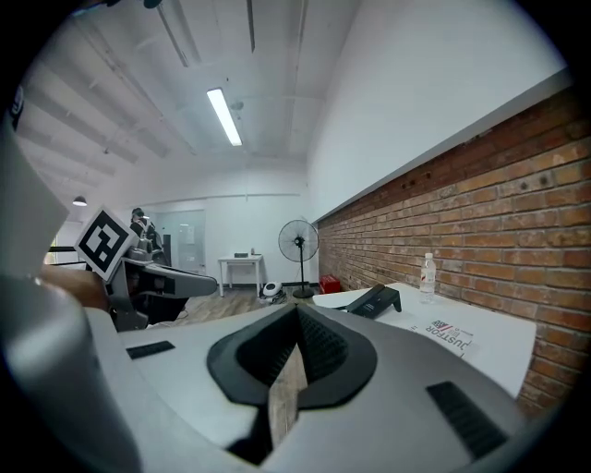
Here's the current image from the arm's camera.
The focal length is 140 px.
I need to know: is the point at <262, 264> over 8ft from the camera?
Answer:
Yes.
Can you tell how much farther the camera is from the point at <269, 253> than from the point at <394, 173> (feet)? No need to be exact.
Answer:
8ft.
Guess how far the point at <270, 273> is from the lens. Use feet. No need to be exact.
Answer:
10ft.
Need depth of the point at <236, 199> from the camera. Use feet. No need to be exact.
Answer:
10ft.
